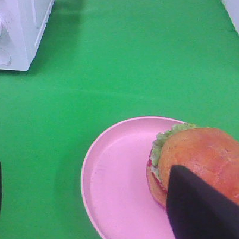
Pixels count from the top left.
Q1. How much further along its pointing direction must the tool tip go to reach the level of the burger at pixel <204, 163>, in cm?
A1. 14.6cm

Q2. What's the approach distance from the fingertips to the round pink plate at pixel <118, 182>, in cm?
A2. 22.2cm

Q3. How should I move, left or right, to get my gripper in line with the burger at pixel <204, 163>?
A3. right

Q4. lateral delta fingertips to the round pink plate at pixel <118, 182>
Measure in cm.
A4. 4.3cm right

